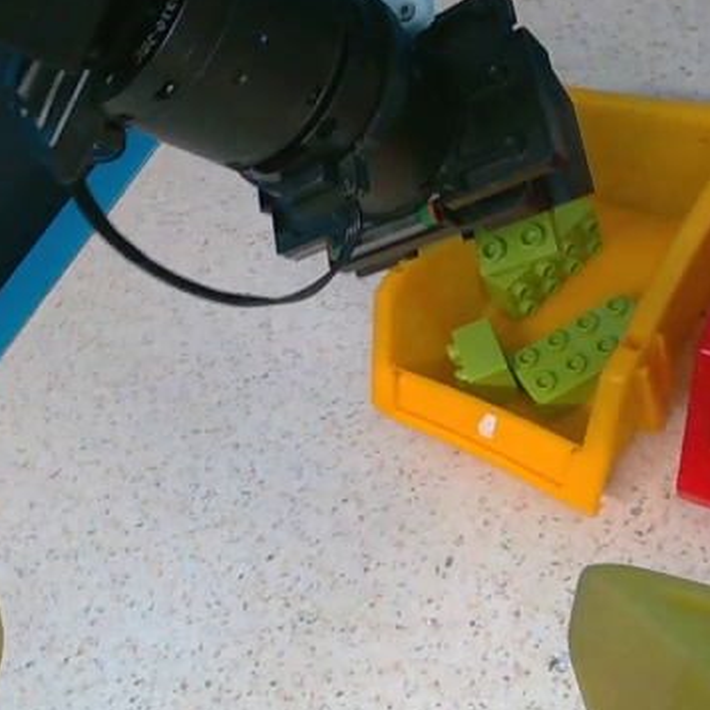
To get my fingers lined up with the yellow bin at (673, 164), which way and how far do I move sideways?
Right: 7.4 inches
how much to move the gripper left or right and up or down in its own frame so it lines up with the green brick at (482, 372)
Right: 3.8 inches, down: 4.6 inches
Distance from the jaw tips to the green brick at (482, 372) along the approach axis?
Approximately 10.0 inches
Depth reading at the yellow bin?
Approximately 14.5 inches
